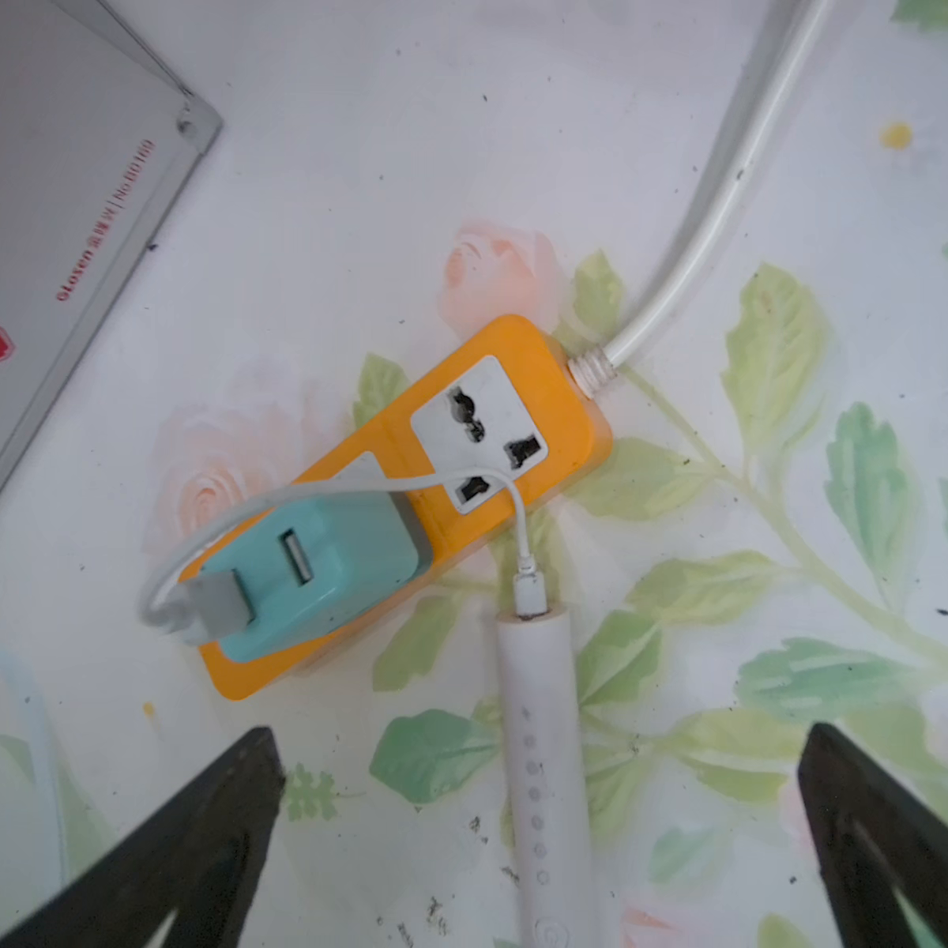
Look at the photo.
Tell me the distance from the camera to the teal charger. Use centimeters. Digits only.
12.5
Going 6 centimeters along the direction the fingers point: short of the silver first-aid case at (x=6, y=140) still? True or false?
True
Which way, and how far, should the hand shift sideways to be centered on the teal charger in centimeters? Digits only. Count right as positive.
-5.0
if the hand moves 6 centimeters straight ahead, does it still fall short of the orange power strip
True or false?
True
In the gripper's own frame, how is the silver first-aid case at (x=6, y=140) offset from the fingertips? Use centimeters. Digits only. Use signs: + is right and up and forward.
[-18.2, 9.7, 14.2]
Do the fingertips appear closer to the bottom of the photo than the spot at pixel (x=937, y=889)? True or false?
False
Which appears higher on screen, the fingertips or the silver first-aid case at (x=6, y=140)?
The silver first-aid case at (x=6, y=140)
